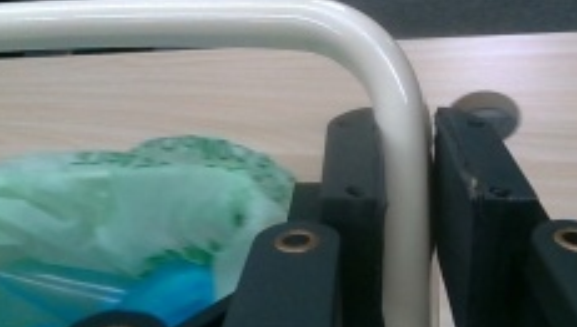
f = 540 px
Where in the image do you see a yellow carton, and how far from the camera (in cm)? The camera can't see the yellow carton from here.
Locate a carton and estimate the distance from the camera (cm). I can't find the carton in this picture.
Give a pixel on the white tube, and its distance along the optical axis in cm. (400, 156), 9.3cm
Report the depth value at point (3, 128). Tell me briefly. Approximately 52.8cm.
